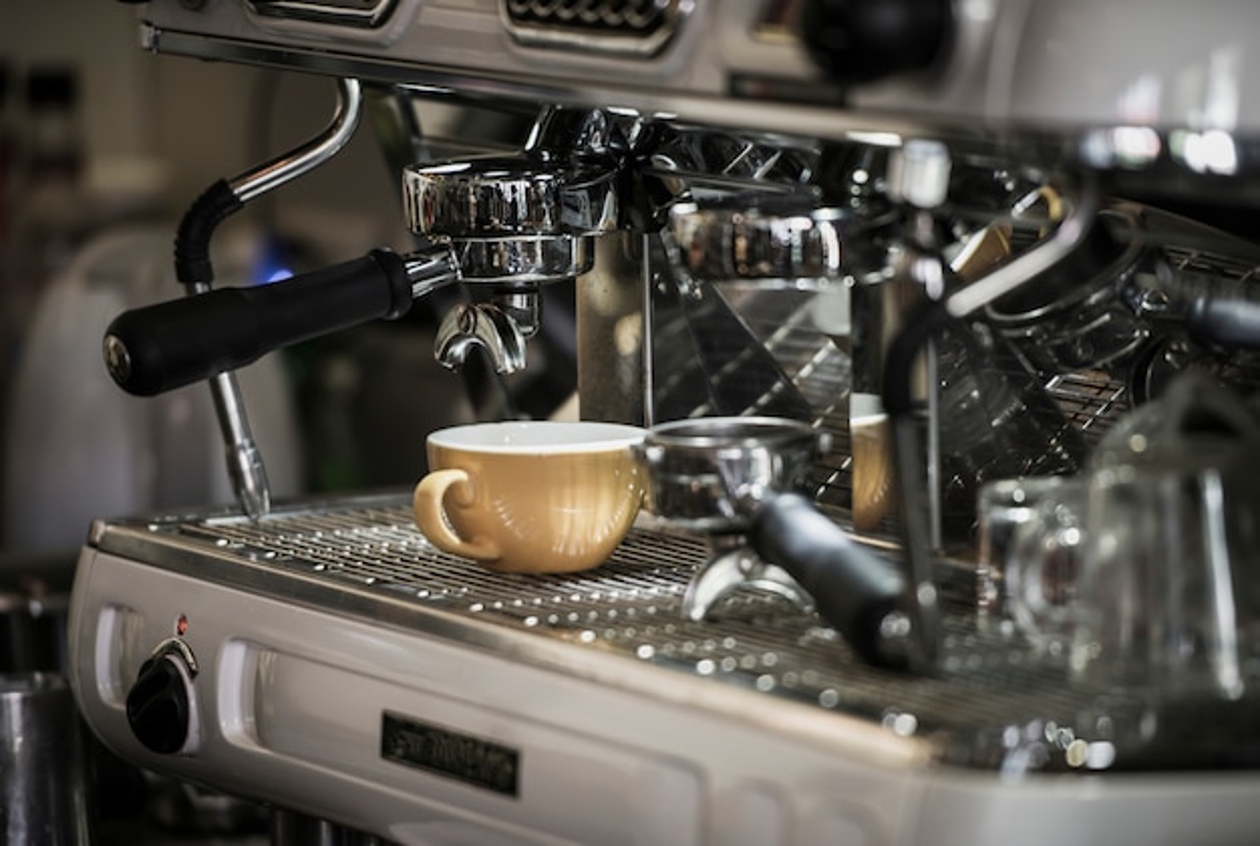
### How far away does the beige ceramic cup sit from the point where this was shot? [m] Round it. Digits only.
1.6

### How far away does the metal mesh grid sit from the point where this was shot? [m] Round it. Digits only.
1.5

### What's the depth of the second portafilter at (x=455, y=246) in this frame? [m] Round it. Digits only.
1.6

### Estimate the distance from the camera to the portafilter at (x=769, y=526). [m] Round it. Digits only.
1.5

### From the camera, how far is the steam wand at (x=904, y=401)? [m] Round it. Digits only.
1.4

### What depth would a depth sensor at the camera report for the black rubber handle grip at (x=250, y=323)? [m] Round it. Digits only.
1.6

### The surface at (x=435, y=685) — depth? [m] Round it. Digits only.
1.5

